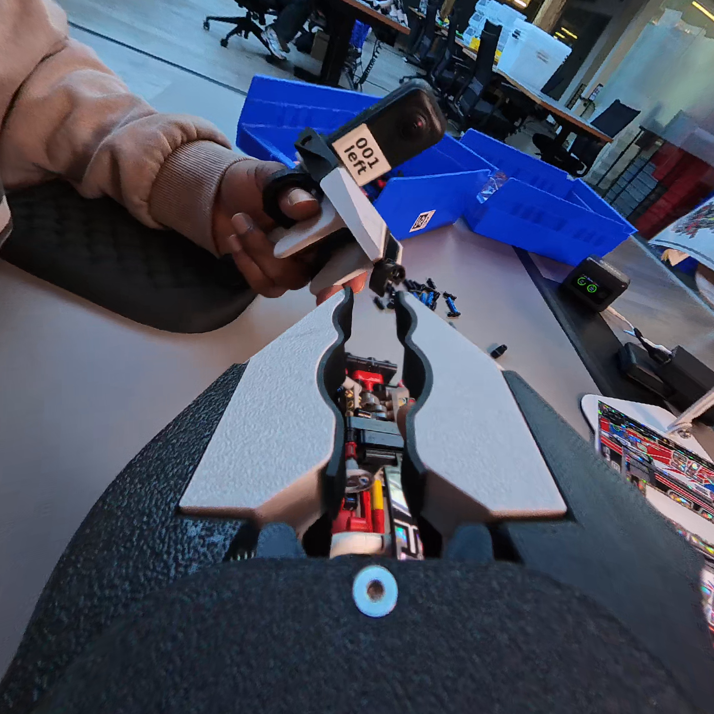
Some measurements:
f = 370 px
How far away does the spot at (390, 411) sit from the point where this was shot? (in cm)
Answer: 25.5 cm
Work out how far the spot at (568, 250) is from the camera's viewpoint. (in cm)
Answer: 63.1 cm
For the spot at (136, 15) and the spot at (645, 567), which is farther from the camera?
Answer: the spot at (136, 15)
